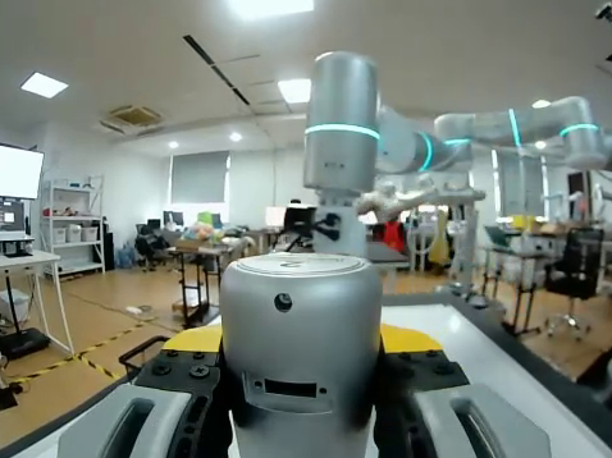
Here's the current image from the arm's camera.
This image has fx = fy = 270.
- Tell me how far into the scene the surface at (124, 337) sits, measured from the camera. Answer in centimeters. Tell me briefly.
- The surface at (124, 337) has a depth from the camera of 179.2 cm.
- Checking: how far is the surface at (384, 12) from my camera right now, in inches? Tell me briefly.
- The range from the camera to the surface at (384, 12) is 63.1 in.
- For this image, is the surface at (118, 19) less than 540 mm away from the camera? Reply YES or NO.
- NO
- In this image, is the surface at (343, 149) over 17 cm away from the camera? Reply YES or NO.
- YES
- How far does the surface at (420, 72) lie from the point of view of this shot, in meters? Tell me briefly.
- Looking through the camera, the surface at (420, 72) is about 2.511 m away.
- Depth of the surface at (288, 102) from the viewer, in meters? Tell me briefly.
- The depth of the surface at (288, 102) is 3.578 m.
